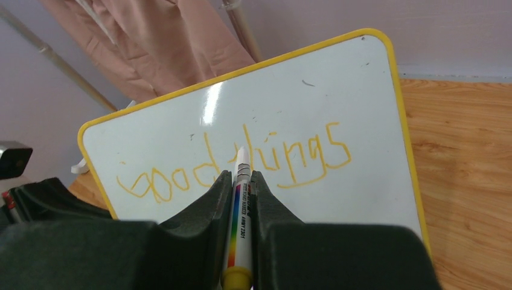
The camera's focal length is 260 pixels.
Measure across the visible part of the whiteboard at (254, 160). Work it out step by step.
Actual size ≈ 34.7 cm
Endpoints: (100, 189), (407, 132)
Size in the image = sqrt((407 - 100)^2 + (189 - 132)^2) = 312 px
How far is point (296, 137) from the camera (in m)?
0.265
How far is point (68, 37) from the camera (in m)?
0.594
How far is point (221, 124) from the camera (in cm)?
27.3
